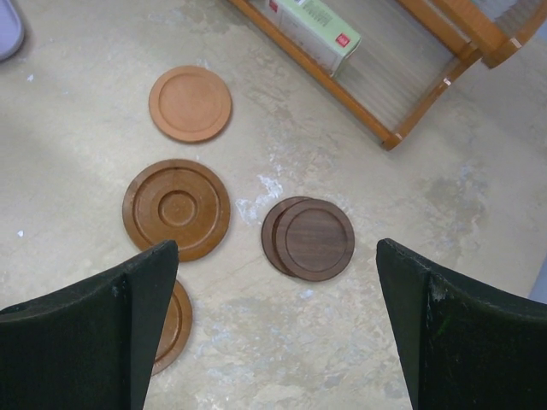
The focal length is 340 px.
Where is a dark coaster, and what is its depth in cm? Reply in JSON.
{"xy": [314, 235], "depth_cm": 36.9}
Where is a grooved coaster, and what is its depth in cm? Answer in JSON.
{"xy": [177, 201], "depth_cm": 35.6}
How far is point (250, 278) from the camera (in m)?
0.36
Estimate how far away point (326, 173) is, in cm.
39.5
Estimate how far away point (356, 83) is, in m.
0.42
